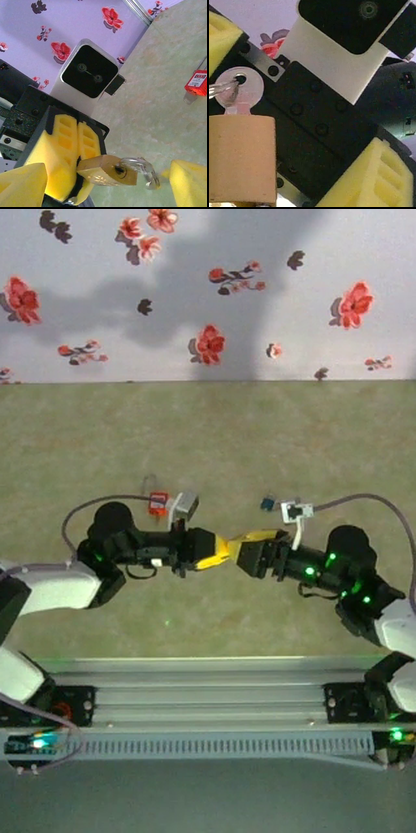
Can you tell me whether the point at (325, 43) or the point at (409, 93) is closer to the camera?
the point at (325, 43)

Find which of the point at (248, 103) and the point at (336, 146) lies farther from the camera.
the point at (336, 146)

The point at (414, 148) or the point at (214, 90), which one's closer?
the point at (214, 90)

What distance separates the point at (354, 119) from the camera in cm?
16.4cm

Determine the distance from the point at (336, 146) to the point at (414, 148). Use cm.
73.7cm

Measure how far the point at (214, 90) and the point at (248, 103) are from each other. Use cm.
1.4cm

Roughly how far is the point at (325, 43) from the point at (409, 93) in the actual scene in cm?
10.1cm

